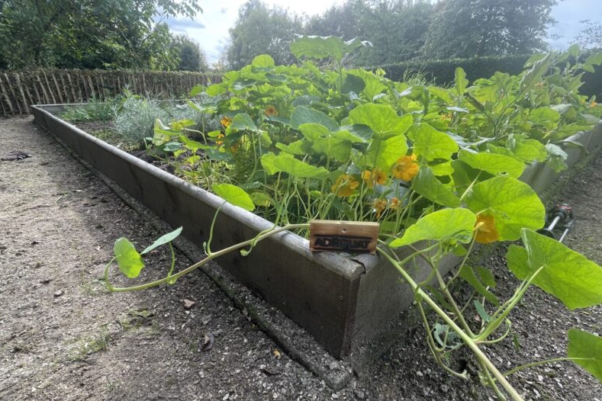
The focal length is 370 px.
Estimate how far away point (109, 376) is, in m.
0.673
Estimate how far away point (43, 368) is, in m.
0.690
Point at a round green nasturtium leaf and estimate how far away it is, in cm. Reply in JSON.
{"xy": [559, 271], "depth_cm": 46.4}
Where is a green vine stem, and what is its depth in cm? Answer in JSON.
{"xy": [201, 261], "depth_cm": 57.1}
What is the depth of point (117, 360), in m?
0.704
